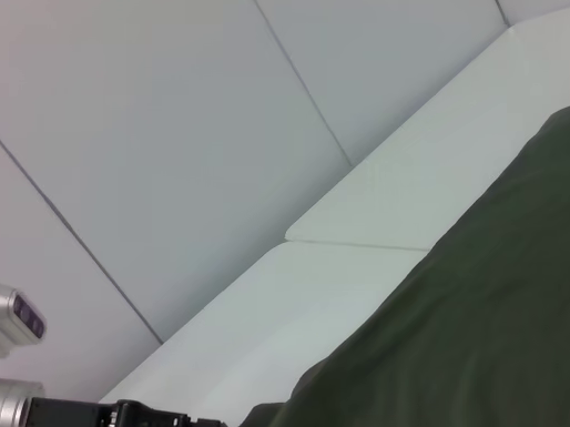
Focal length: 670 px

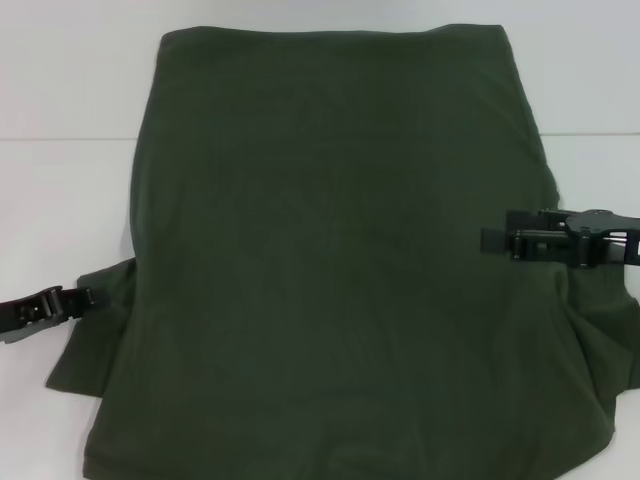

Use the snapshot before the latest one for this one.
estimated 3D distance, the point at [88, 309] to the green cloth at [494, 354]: 54.0cm
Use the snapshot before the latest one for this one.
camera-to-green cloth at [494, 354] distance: 48.0cm
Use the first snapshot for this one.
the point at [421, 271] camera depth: 63.1cm
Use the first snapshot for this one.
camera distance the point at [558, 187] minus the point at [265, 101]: -32.6cm
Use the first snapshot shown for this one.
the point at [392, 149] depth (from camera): 97.5cm
